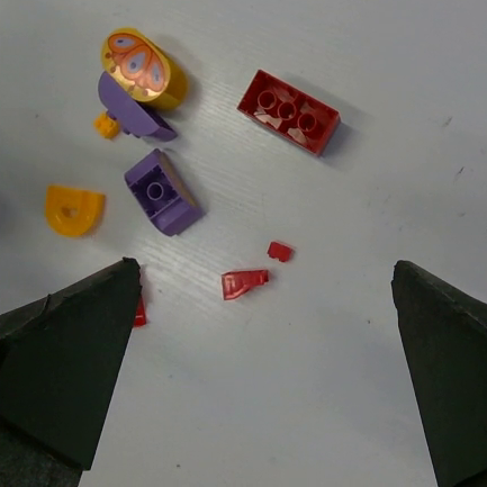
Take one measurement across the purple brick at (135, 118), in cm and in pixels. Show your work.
Real size ≈ 6.0 cm
Endpoints: (98, 88), (161, 139)
Size in the image = √((161 − 98)² + (139 − 88)²) = 81 px
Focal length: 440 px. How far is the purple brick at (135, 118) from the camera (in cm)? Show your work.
Depth = focal length × real size / size in the image = 440 × 6.0 / 81 = 32.6 cm
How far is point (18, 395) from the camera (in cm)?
8.3
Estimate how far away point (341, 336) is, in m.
0.322
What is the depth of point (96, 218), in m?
0.359
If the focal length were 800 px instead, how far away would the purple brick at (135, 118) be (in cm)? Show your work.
Depth = focal length × real size / size in the image = 800 × 6.0 / 81 = 59.3 cm
